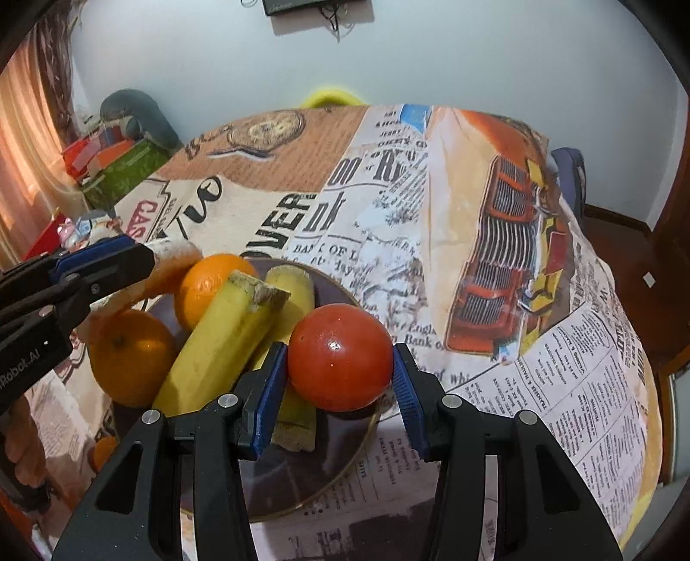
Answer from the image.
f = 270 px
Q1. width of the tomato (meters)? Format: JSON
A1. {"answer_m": 0.04}

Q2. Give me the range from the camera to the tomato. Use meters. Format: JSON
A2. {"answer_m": 0.10}

